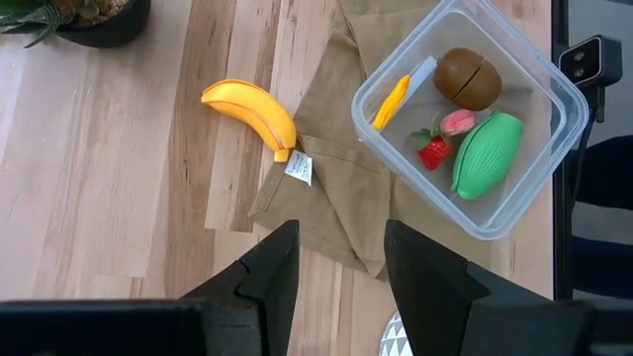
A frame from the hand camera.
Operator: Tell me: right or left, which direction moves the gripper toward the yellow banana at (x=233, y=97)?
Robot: left
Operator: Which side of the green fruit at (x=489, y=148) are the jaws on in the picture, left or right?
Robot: left
